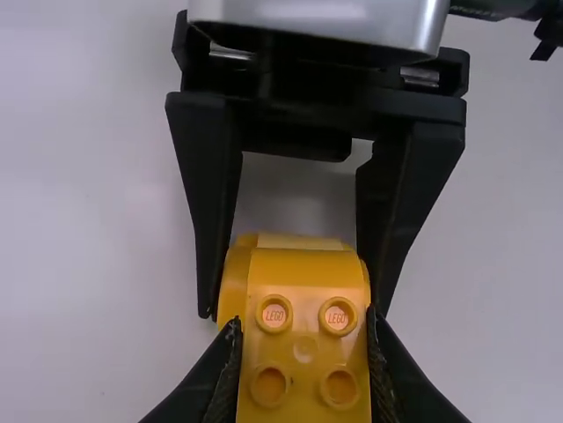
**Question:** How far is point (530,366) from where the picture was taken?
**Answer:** 0.153 meters

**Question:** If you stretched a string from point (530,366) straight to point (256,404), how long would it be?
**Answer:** 0.137 meters

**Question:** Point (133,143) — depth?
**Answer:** 0.181 meters

